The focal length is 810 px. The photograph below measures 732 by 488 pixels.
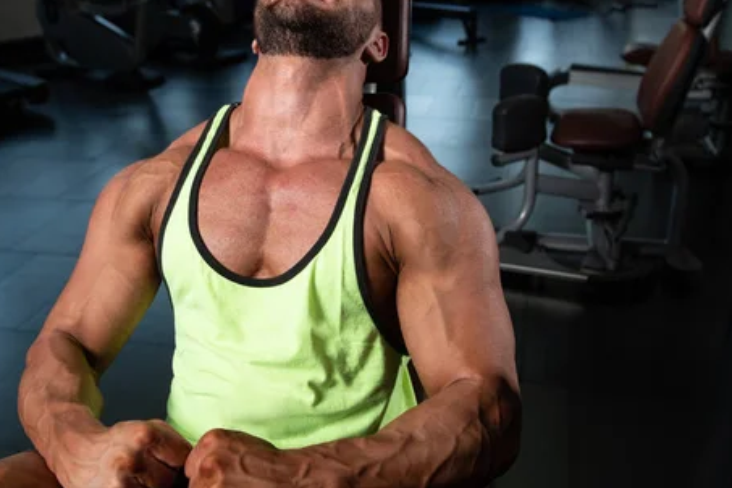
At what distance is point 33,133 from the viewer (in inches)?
148

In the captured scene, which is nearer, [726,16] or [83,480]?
[83,480]

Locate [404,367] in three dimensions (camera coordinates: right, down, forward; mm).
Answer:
(48, 152, 999)

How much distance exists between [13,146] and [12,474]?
3.09 m

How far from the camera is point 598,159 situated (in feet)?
7.01

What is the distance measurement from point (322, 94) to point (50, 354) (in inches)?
17.3

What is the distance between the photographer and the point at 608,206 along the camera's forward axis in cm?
221

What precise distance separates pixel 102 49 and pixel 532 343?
10.8 feet

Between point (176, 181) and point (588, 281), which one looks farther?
point (588, 281)

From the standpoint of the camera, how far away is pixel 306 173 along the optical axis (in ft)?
3.17

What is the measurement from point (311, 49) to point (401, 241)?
10.5 inches

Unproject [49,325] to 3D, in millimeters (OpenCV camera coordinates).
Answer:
(-383, 99, 986)

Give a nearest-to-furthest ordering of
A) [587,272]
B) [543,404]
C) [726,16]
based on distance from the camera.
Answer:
[543,404] < [587,272] < [726,16]

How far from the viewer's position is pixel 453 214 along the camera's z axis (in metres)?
0.91

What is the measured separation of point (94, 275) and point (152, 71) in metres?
3.99

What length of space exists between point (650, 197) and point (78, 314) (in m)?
2.29

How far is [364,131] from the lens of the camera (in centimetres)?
100

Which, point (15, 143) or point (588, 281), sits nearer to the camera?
point (588, 281)

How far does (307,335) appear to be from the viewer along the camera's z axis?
878mm

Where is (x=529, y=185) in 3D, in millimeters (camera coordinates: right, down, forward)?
(459, -166, 2281)

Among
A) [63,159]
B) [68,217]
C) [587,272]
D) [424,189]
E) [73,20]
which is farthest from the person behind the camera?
[73,20]

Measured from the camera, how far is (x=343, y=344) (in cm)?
91

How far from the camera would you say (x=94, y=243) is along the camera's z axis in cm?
100
